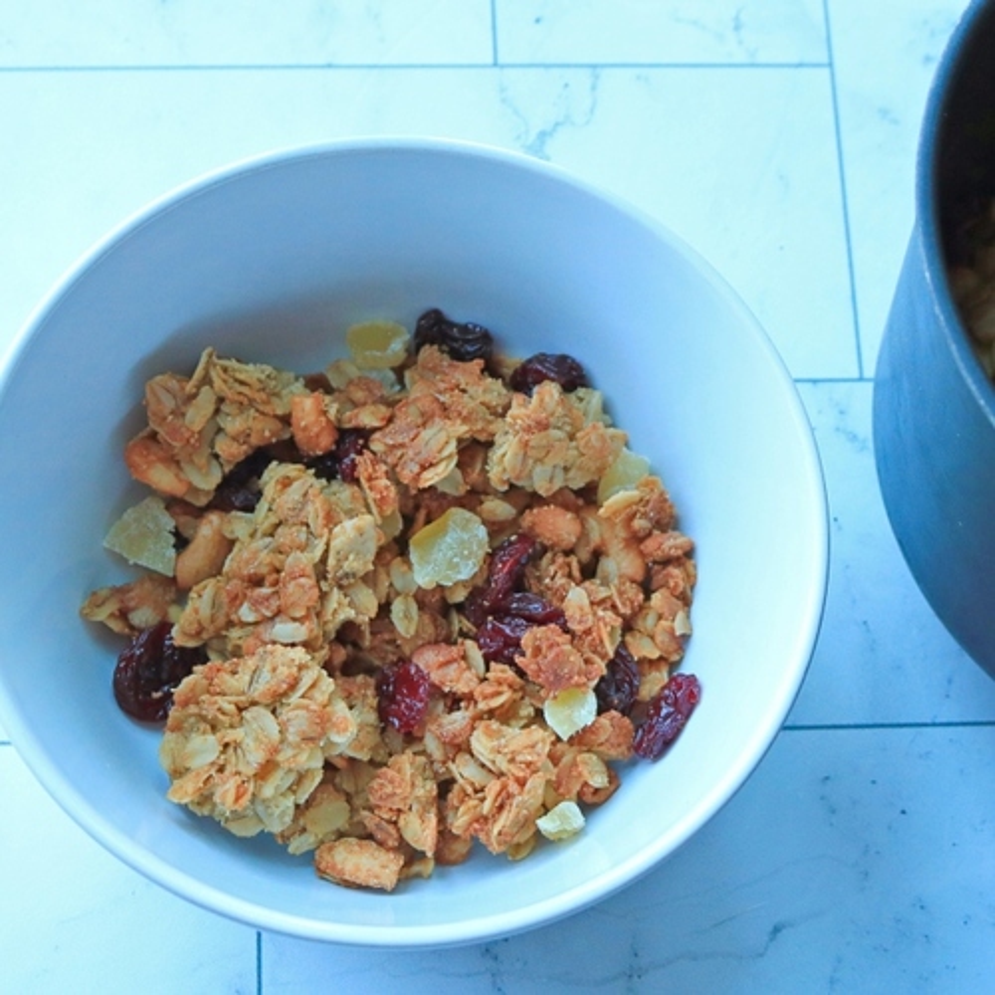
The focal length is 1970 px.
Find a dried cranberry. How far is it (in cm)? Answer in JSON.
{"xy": [152, 673], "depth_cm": 30.4}
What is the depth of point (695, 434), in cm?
30.9
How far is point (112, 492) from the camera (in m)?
0.315
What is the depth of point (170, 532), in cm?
31.4
